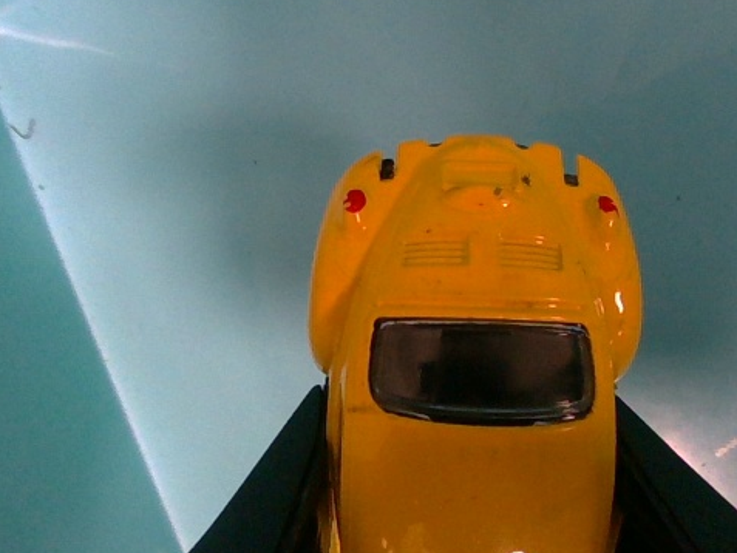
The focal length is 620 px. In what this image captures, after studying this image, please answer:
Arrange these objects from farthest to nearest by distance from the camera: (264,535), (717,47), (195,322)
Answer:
1. (195,322)
2. (717,47)
3. (264,535)

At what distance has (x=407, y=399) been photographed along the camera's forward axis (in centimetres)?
7.4

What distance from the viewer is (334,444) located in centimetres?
8.0

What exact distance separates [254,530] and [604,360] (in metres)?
0.045

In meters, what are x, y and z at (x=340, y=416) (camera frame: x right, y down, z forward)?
(-0.003, 0.017, 0.078)

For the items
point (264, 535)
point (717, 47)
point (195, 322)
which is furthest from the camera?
point (195, 322)

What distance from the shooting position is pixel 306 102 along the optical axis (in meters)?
0.139

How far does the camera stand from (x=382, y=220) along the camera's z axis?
8.3 cm

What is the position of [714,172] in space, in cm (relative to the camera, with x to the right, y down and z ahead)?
(6.9, -2.1, 11.9)

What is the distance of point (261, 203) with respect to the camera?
0.146 metres

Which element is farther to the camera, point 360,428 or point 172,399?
point 172,399

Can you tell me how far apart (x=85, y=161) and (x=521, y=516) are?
0.136 metres

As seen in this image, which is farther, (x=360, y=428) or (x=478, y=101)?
(x=478, y=101)

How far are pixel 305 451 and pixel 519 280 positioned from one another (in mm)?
34

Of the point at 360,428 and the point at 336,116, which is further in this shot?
the point at 336,116

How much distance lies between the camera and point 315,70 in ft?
0.452

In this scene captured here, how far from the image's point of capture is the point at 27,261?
0.151 m

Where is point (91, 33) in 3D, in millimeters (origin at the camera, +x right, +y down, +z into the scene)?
(-68, -60, 151)

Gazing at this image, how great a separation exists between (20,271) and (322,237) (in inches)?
3.94

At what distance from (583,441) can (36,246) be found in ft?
0.454

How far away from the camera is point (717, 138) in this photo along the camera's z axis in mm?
118

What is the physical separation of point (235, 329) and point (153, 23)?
0.248 ft

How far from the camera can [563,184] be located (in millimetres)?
83
